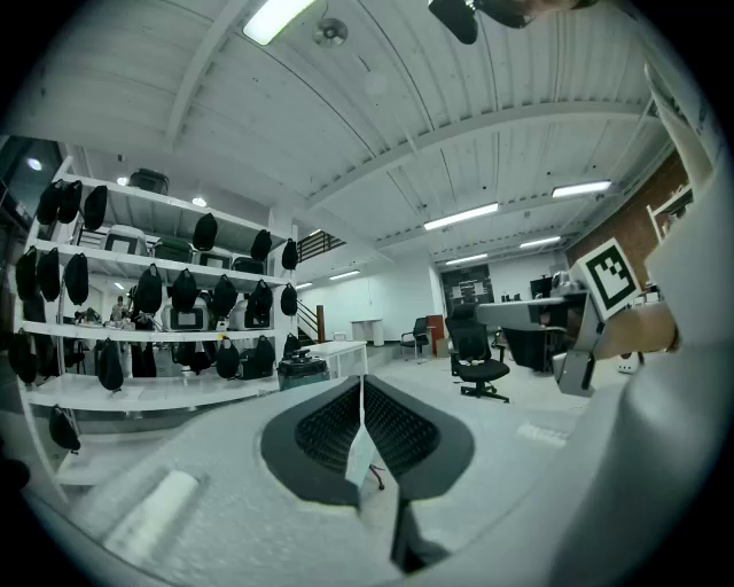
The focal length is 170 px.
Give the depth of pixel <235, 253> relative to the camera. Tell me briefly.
Pixel <235, 253> appears at a camera distance of 1.578m.
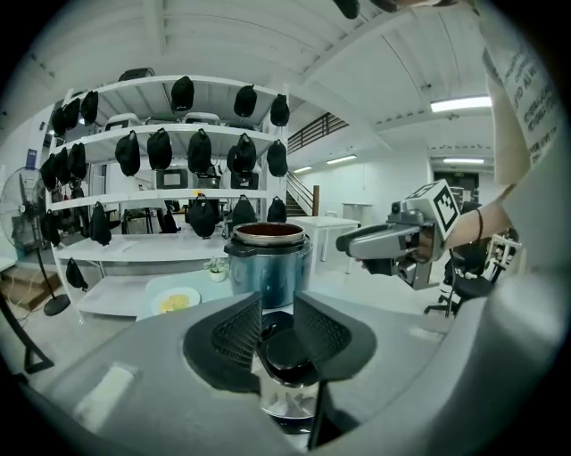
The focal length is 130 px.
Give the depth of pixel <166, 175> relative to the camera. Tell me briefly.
Pixel <166, 175> appears at a camera distance of 0.758m.
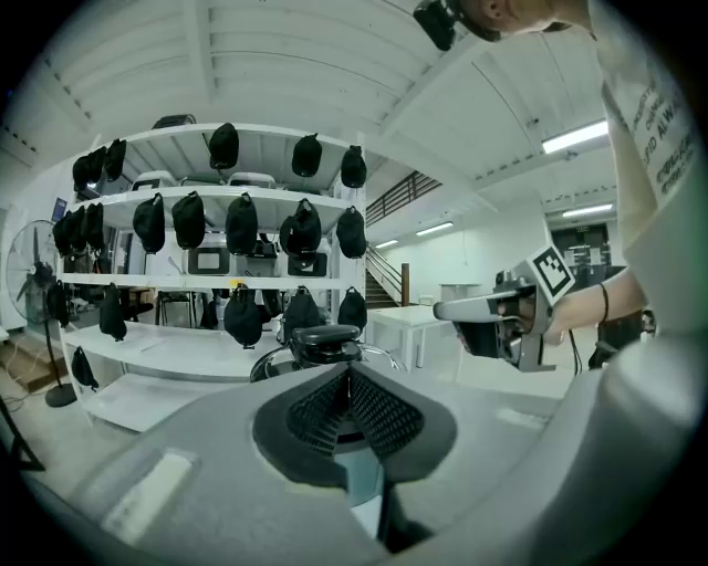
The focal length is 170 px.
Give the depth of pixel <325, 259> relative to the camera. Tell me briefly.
Pixel <325, 259> appears at a camera distance of 0.998m.
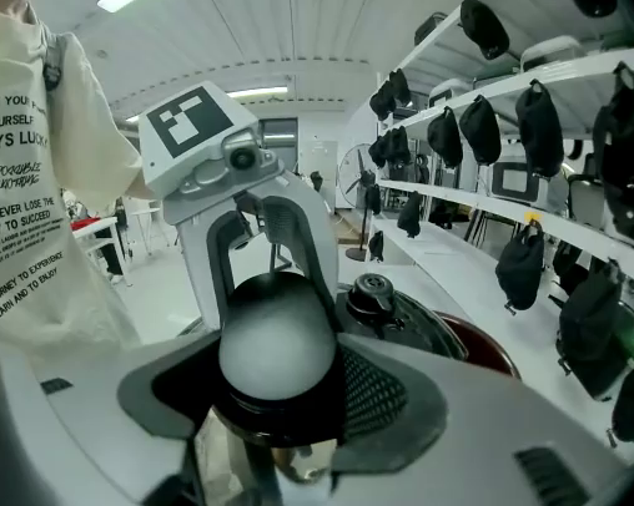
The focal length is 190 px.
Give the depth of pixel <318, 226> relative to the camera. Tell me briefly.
Pixel <318, 226> appears at a camera distance of 0.138m.
